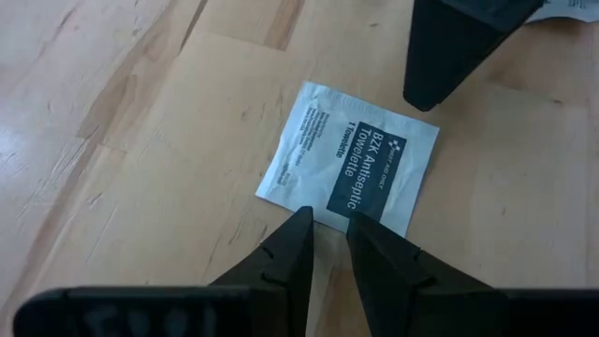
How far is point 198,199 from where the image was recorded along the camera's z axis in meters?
0.10

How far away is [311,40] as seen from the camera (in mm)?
122

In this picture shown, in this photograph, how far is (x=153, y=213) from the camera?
101 millimetres

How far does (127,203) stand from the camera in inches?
4.00

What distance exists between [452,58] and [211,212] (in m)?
0.09

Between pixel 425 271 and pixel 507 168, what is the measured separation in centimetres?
7.0

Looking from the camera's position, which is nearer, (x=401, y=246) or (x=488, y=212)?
(x=401, y=246)

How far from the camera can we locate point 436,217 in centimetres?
10.3

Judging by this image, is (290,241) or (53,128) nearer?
(290,241)

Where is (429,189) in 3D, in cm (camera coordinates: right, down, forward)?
(4.4, 0.6, 10.6)

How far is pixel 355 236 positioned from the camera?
96 millimetres

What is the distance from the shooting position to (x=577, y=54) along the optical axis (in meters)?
0.12

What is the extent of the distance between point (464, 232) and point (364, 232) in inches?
1.58

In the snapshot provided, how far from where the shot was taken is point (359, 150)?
108 millimetres

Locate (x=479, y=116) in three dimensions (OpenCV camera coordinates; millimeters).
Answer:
(68, -21, 115)

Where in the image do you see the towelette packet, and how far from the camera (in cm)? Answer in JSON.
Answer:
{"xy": [348, 156], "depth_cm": 10.7}

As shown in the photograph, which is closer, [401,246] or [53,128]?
[401,246]

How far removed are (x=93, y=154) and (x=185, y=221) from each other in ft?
0.14
